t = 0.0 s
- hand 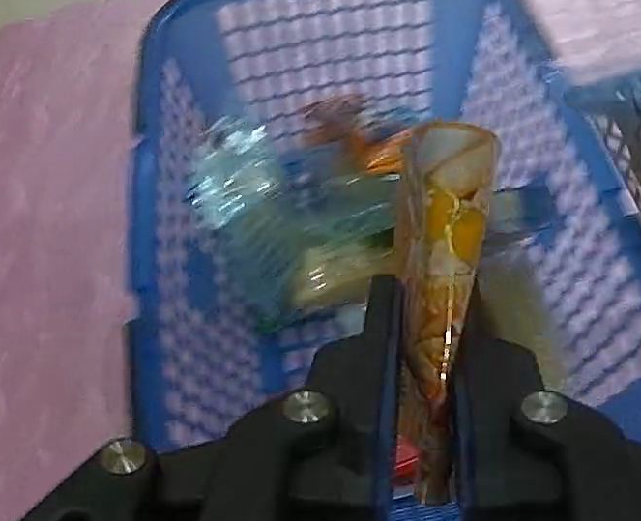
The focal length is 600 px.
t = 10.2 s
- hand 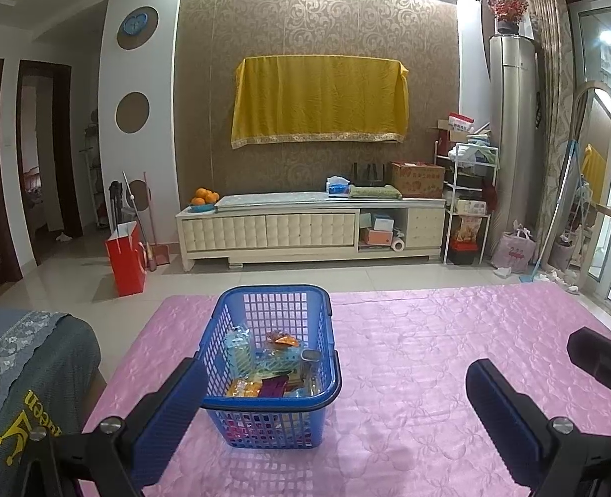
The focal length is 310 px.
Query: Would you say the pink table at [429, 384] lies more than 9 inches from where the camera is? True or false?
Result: True
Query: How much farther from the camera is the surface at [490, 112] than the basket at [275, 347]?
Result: 53.8 inches
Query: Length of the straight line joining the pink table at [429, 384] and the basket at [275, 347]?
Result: 10.2 inches
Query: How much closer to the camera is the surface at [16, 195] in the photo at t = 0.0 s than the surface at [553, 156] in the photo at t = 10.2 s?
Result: 44.8 inches
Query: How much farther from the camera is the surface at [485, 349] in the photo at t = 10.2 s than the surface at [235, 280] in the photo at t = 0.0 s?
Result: 8.7 inches
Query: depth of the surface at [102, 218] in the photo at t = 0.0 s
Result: 14.2 inches
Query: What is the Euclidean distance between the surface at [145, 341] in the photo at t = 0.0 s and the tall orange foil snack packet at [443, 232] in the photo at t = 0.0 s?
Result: 4.9 inches
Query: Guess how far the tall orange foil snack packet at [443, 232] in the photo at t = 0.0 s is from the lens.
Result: 3.8 inches
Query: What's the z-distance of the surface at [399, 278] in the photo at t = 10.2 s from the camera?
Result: 68.3 inches
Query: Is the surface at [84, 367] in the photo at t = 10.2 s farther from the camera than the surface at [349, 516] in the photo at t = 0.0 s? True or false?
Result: True
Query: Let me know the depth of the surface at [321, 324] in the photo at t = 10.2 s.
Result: 18.9 inches
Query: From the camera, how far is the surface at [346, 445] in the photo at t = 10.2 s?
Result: 13.4 inches
